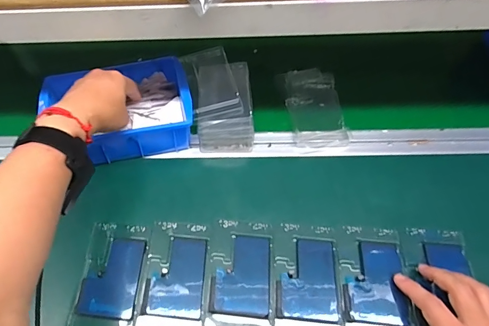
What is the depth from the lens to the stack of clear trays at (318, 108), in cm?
53.1
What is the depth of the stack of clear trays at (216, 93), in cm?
52.2
